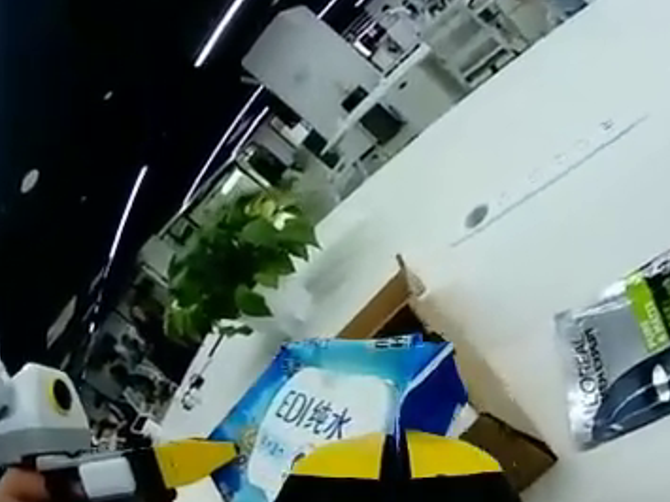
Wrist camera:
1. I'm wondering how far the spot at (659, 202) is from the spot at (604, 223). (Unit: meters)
0.058
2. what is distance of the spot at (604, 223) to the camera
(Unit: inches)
11.8
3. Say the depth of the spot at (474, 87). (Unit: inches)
110.6
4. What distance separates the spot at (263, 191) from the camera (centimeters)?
79.1
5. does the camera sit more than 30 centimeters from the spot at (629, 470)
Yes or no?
No.
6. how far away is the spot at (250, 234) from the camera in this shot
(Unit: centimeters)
69.8
